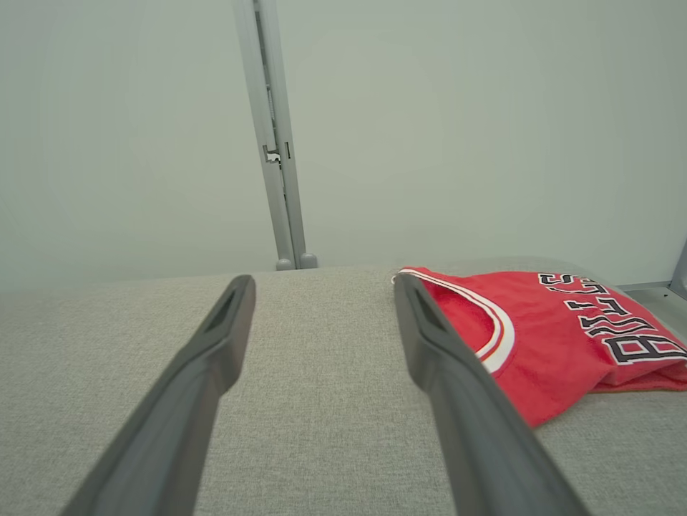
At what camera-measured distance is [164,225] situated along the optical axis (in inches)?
30.05

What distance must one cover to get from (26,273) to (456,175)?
1.058 m

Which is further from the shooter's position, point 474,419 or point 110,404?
point 110,404

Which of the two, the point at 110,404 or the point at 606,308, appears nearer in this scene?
the point at 110,404

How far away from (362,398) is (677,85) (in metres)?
0.897

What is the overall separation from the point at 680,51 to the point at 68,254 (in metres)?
1.368

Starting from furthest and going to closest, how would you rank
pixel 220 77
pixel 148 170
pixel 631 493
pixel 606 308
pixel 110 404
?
pixel 148 170 > pixel 220 77 > pixel 606 308 > pixel 110 404 > pixel 631 493

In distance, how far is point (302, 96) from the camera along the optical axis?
68.2cm

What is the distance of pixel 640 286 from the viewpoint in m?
0.915

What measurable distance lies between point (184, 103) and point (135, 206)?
0.835 ft

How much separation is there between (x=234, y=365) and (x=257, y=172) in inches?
27.31

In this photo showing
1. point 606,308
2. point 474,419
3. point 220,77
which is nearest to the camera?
point 474,419

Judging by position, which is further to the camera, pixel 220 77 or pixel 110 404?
pixel 220 77

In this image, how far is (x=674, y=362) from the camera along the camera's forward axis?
0.273m

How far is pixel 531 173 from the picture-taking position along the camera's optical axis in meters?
0.775

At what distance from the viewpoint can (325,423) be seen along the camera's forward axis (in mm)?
259

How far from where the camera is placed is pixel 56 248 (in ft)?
2.533

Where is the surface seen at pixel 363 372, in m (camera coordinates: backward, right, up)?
(-0.301, 0.017, -0.097)

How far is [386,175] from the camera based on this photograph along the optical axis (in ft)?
2.496

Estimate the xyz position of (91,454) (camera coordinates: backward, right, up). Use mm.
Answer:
(-237, -184, -145)

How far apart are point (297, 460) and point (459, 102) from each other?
0.695m

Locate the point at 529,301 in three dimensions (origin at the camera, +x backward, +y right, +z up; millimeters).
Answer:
(-329, 165, -39)

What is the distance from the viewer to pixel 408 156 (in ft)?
2.447
